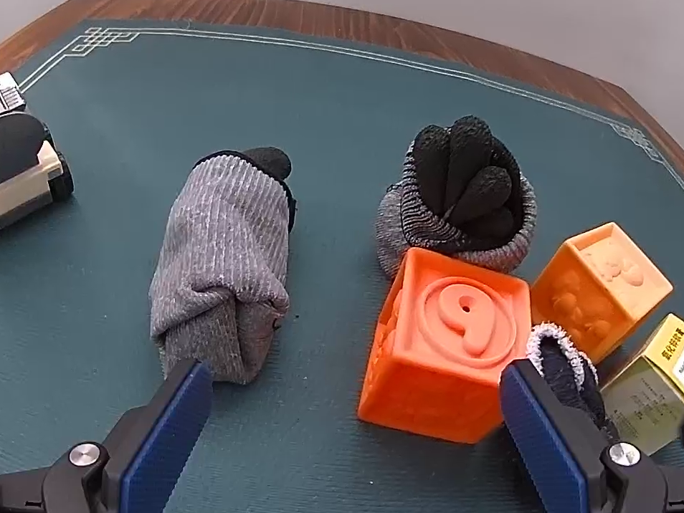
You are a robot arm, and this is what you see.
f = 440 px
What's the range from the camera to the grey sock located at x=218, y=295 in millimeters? 144 millimetres.
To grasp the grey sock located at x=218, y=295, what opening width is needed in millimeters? 52 millimetres.
